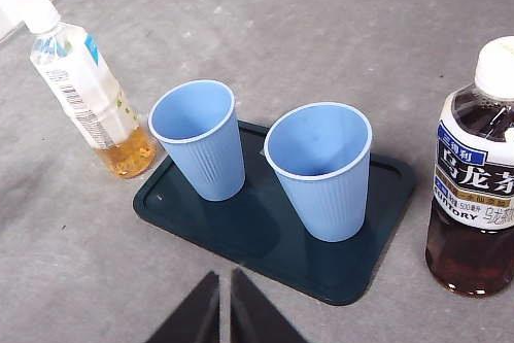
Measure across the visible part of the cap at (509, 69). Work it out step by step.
Actual size ≈ 3.3 cm
Edge pixels: (509, 36), (509, 99)
Size in the image = 99 − 36 = 63 px
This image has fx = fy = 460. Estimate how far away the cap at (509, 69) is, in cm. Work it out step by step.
Distance from the camera = focal length × actual size ÷ size in the image = 460 × 3.3 ÷ 63 = 24.1 cm
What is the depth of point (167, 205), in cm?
50.5
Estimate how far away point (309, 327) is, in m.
0.383
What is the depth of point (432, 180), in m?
0.441
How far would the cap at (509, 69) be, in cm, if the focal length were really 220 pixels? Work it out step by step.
Distance from the camera = focal length × actual size ÷ size in the image = 220 × 3.3 ÷ 63 = 11.5 cm
